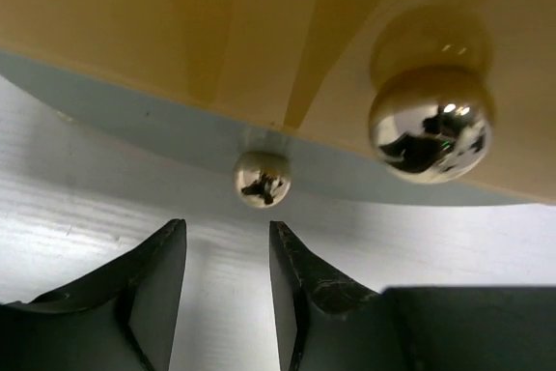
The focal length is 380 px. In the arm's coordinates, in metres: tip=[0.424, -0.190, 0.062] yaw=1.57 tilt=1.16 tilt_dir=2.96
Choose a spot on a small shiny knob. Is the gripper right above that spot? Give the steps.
Small shiny knob: at (263, 178)
Going straight down, the gripper lands at: (193, 239)
Gap right in the image ≈ 0.008 m
Gap up in the image ≈ 0.018 m
Image right, in the arm's axes = (cos(yaw), sin(yaw)) = (cos(1.57), sin(1.57)) = (0.001, 1.000)
Image up, in the arm's axes = (-sin(yaw), cos(yaw)) = (-1.000, 0.001)
Move = gap right × image right + gap up × image up = 0.008 × (0.001, 1.000) + 0.018 × (-1.000, 0.001) = (-0.018, 0.008) m
Target = tip + move = (0.424, -0.190) + (-0.018, 0.008) = (0.406, -0.182) m
Length of the move = √((-0.018)² + 0.008²) = 0.01970 m
Lined up (within 0.02 m)? 0.01970 < 0.02, so yes
